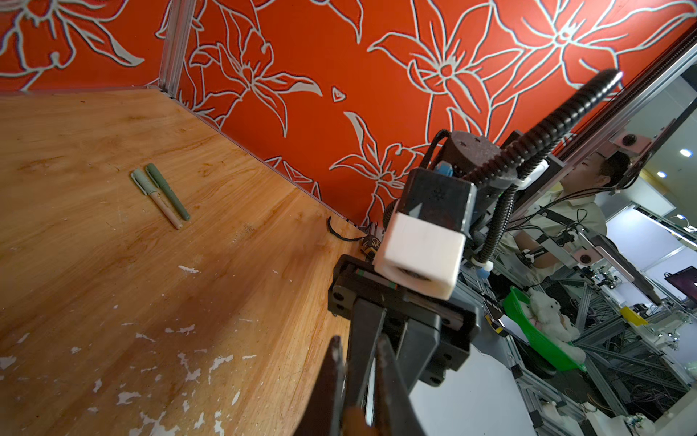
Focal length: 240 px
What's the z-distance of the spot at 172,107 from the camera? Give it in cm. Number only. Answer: 64.0
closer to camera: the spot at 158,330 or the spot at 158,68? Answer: spot at 158,330
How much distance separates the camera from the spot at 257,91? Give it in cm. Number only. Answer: 69.8
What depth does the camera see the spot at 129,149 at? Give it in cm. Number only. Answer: 47.3
